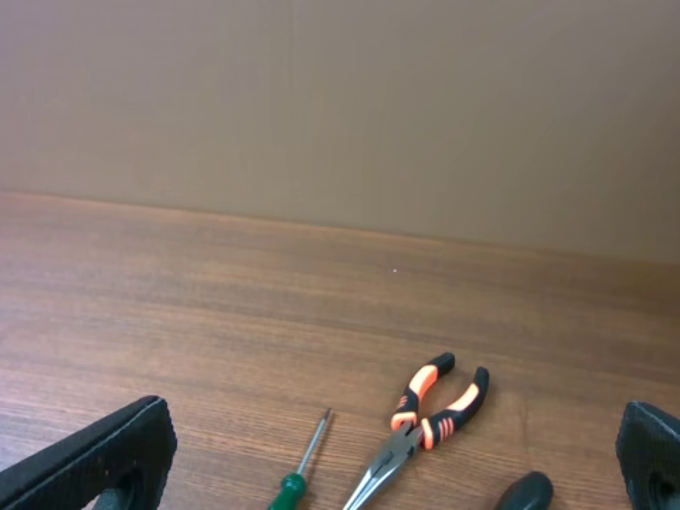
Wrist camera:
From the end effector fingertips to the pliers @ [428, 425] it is 24.0 centimeters.
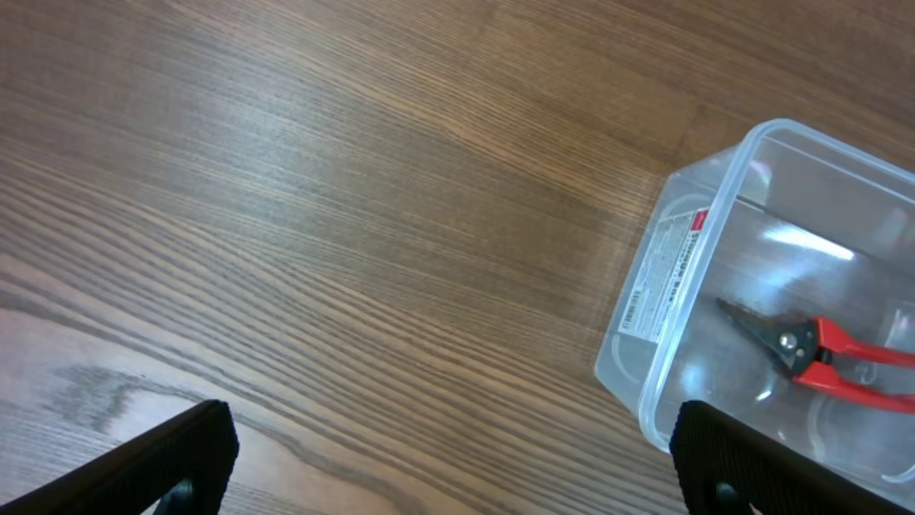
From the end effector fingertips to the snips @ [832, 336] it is 35.1 centimeters.
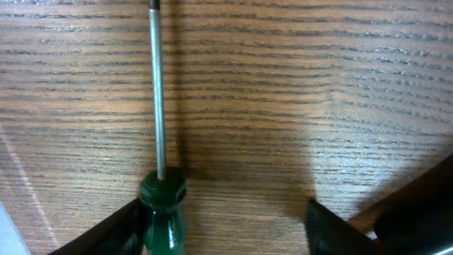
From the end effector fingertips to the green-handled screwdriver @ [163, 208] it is 2.5 centimeters.
